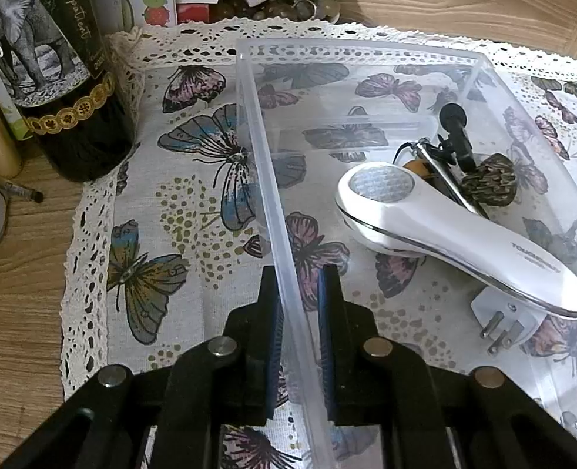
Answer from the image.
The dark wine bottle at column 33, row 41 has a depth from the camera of 5 in.
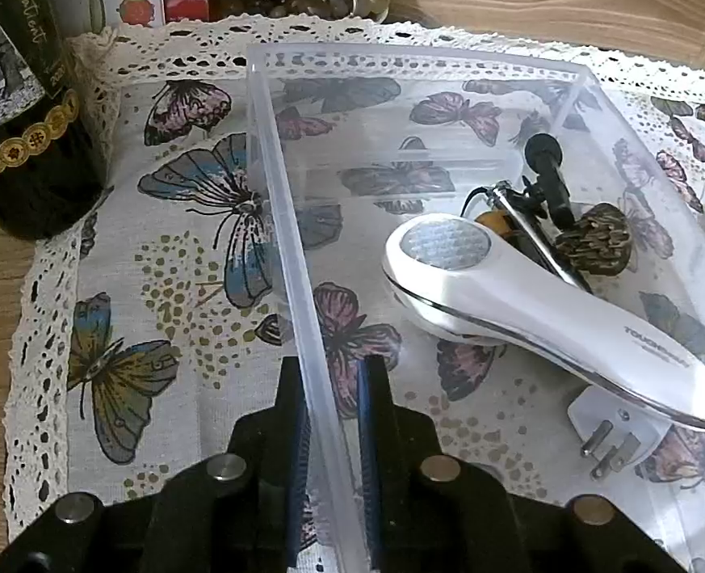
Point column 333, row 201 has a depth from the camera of 9 in.
